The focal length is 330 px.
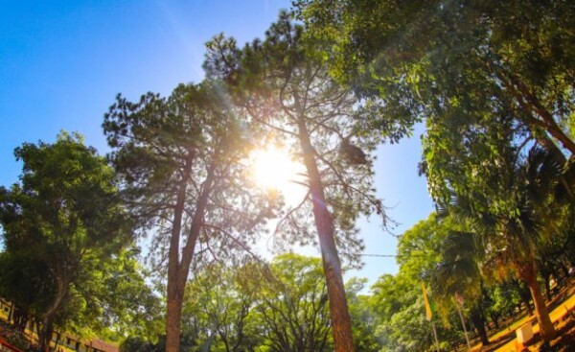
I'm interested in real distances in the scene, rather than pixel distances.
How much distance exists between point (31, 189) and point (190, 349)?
70.9 feet

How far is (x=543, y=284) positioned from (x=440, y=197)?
38708mm

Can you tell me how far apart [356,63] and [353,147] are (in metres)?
3.84

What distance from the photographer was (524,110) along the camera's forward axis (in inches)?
286

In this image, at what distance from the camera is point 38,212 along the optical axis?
1602 centimetres

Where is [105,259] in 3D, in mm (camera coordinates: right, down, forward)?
(-10143, 4657, 18547)

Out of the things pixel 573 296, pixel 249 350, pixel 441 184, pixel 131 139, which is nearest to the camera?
pixel 441 184

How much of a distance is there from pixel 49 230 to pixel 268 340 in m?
16.7

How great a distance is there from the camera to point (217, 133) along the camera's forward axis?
1087 cm

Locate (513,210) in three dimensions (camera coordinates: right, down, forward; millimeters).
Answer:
(3876, 592, 5703)

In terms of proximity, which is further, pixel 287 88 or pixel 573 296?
pixel 573 296

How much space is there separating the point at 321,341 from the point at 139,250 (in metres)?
15.6

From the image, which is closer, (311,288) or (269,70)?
(269,70)

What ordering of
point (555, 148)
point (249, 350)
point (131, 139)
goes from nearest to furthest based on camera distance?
point (555, 148)
point (131, 139)
point (249, 350)

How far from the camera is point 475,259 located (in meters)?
11.8

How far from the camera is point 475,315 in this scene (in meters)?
23.7

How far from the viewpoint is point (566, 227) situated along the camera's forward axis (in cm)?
1252

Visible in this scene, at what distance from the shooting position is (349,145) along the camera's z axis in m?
9.96

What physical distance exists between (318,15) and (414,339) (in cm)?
1916

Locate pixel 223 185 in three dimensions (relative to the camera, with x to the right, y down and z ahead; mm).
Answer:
(-2505, 377, 13055)

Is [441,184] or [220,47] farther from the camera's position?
[220,47]

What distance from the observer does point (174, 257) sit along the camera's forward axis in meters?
11.3

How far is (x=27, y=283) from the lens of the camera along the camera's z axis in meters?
20.7
